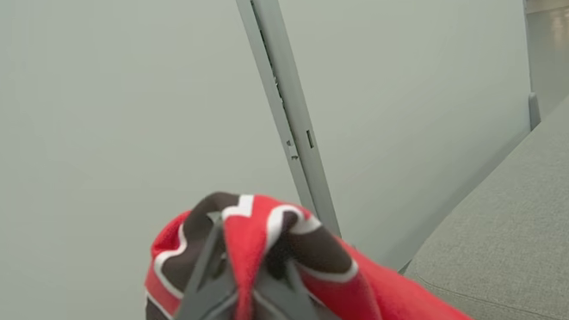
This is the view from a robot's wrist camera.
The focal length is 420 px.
The estimated depth of the spot at <349, 70> from the camera is 91 cm.
The estimated depth of the spot at <392, 33> from the camera is 98 cm.
The estimated depth of the spot at <185, 170> from the camera is 68 cm.
